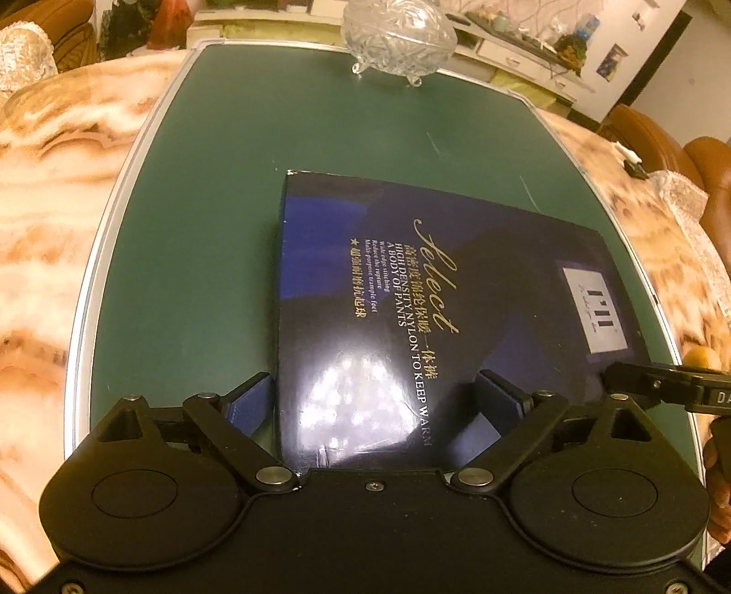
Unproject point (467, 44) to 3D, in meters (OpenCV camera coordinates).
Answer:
(0.501, -1.347, 1.427)

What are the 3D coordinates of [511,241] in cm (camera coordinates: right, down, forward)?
(8.8, -3.4, 20.5)

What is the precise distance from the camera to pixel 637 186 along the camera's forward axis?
0.577m

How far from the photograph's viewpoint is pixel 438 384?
143mm

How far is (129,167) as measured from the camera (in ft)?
0.674

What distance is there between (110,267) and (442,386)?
0.204 meters

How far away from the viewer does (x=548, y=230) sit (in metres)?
0.228

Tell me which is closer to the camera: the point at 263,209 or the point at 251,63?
the point at 263,209

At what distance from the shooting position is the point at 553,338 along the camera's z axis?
0.177 m

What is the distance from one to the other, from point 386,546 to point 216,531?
0.028 metres

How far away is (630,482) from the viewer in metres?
0.046

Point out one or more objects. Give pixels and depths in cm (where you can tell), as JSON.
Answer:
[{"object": "cut-glass lidded bowl", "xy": [397, 41]}, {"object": "marble table", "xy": [41, 228]}, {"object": "green mat", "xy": [205, 228], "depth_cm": 20.2}, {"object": "flat dark blue box", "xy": [434, 292], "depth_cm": 16.7}]

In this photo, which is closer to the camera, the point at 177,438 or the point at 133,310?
the point at 177,438

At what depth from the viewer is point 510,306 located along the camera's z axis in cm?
17.8

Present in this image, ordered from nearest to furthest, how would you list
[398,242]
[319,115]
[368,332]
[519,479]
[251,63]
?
1. [519,479]
2. [368,332]
3. [398,242]
4. [319,115]
5. [251,63]

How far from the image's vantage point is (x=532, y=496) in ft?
0.164

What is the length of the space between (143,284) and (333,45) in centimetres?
43.4

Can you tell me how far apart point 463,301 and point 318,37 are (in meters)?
1.671
